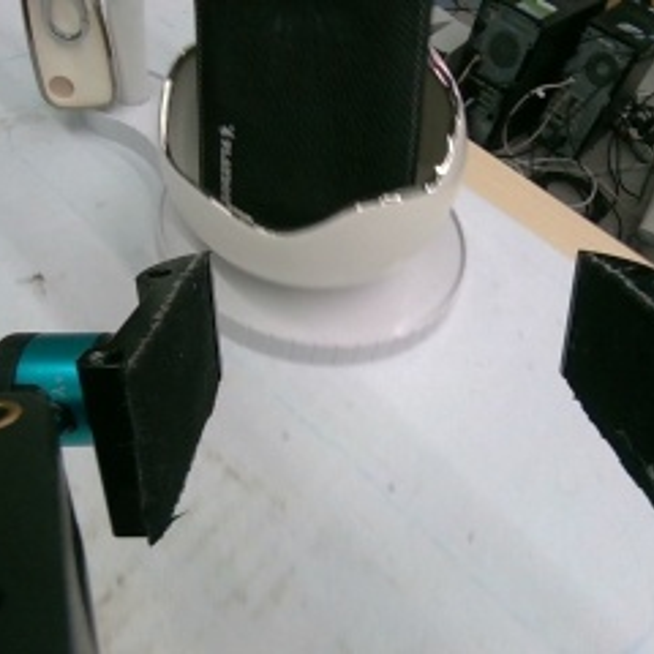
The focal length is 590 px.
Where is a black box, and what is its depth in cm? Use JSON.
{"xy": [312, 102], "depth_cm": 23.8}
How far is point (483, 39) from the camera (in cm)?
141.5
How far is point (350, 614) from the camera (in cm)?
21.6
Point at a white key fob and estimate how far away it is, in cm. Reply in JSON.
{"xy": [72, 47], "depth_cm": 31.0}
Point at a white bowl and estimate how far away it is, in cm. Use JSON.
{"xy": [314, 252], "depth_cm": 23.1}
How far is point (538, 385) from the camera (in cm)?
29.9
